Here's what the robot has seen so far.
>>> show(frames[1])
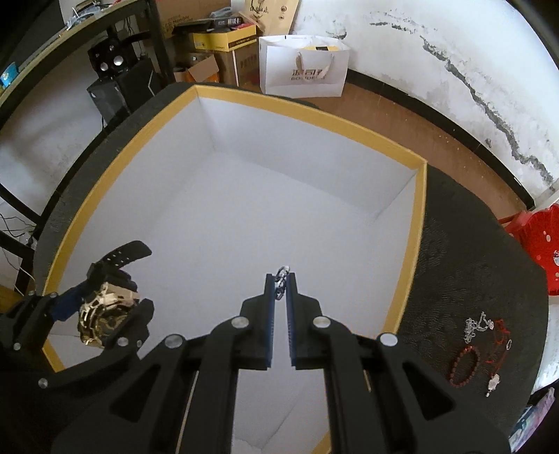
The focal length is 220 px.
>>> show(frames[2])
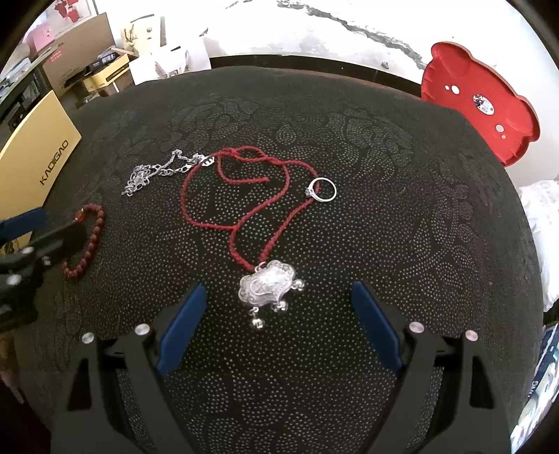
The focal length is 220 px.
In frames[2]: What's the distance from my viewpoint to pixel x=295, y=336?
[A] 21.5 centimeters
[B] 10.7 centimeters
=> B
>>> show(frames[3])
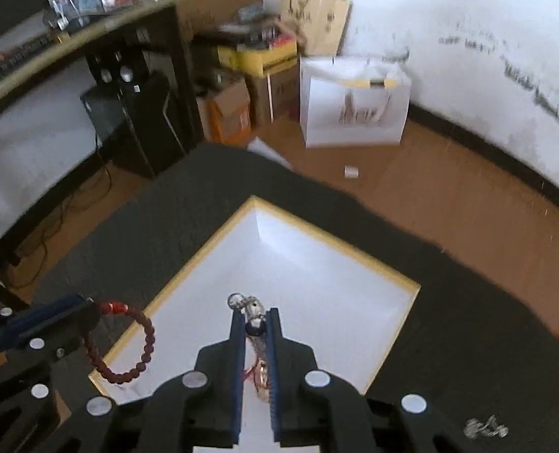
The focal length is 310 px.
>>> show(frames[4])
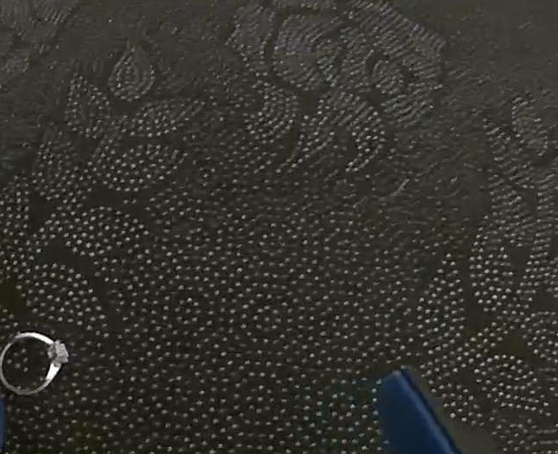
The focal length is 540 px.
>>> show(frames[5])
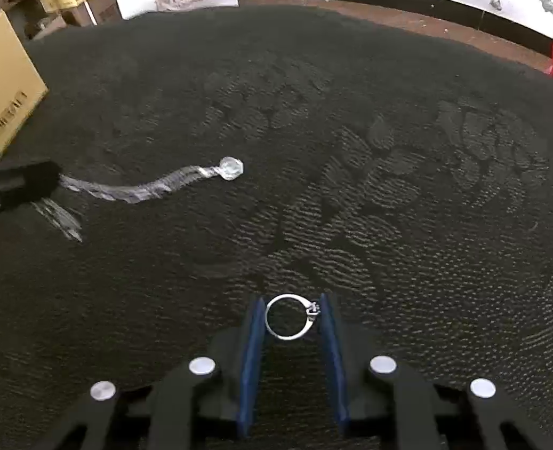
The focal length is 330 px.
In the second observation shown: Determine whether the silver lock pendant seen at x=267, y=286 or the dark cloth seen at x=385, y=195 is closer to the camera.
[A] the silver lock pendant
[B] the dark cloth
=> A
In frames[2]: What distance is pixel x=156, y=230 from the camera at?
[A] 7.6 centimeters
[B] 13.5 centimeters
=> B
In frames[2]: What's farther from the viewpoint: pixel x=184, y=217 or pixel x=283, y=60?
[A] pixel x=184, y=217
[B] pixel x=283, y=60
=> B
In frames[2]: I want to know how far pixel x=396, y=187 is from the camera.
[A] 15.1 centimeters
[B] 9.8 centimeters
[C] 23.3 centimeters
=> A
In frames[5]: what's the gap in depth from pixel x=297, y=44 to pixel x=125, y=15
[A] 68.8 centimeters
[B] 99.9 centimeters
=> A
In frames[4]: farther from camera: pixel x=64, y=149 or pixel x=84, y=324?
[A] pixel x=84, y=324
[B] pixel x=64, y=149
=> B
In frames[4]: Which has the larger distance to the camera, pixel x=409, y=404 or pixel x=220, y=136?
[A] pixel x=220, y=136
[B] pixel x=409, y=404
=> A
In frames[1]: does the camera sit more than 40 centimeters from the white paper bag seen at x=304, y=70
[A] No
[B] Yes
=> B
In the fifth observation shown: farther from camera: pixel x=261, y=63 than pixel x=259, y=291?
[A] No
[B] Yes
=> B
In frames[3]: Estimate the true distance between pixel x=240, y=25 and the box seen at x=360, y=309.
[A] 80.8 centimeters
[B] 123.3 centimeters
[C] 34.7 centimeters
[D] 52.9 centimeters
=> B
